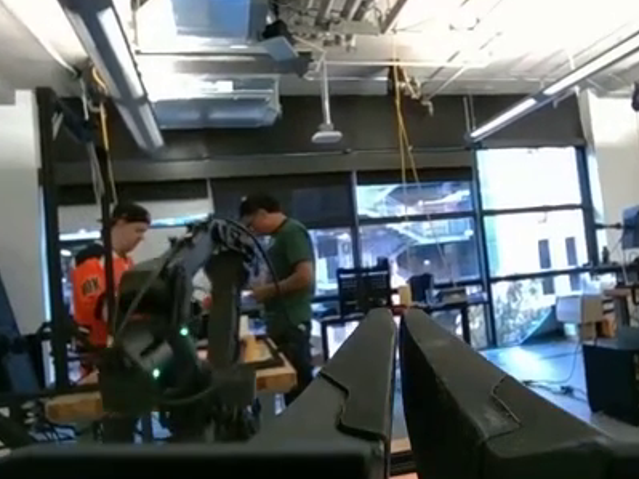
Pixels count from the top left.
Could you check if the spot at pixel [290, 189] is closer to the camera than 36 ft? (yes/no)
yes

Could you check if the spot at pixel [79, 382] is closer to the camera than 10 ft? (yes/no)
yes

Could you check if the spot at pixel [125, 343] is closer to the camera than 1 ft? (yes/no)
no

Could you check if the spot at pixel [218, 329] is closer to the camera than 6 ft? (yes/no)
yes

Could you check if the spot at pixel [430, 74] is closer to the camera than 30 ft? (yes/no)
yes

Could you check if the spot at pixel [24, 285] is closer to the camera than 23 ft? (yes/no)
yes

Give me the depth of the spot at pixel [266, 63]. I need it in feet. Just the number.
13.8

